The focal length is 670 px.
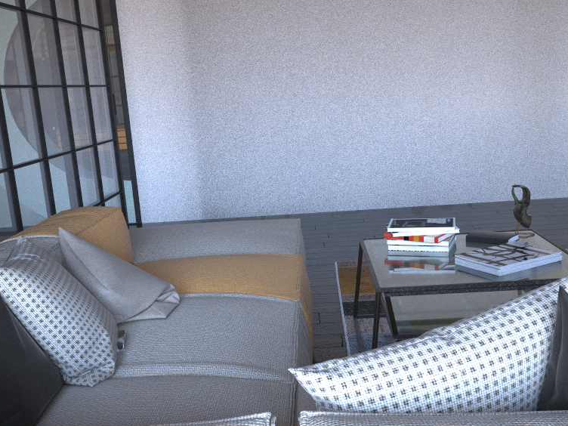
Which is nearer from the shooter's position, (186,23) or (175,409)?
(175,409)

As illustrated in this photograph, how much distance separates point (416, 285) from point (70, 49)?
2.76 meters

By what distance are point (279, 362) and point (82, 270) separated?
0.70 meters

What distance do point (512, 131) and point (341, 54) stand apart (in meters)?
1.57

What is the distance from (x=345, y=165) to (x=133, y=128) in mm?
1863

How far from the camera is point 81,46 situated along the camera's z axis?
167 inches

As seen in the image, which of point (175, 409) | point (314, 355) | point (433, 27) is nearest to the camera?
point (175, 409)

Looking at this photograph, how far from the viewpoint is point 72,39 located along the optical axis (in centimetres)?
408

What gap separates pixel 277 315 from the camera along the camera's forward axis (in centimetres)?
215

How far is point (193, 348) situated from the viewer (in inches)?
71.5

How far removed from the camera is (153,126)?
5.81m

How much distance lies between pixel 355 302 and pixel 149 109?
3.34m

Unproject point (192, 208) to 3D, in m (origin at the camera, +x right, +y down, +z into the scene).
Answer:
(-0.81, -0.04, 5.93)

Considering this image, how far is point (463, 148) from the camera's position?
5747mm

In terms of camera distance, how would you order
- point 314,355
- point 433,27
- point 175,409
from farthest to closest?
point 433,27 > point 314,355 > point 175,409

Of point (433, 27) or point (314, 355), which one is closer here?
point (314, 355)

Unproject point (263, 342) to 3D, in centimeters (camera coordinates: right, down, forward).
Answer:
(-6, 37, 190)

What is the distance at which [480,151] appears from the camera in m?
5.75

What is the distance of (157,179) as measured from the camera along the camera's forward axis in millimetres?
5888

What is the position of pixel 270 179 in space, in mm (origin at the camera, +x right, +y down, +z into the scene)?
(-123, -291, 5854)

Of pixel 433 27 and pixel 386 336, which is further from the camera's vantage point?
pixel 433 27

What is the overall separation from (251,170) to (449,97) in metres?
1.76

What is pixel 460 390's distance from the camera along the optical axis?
98 centimetres
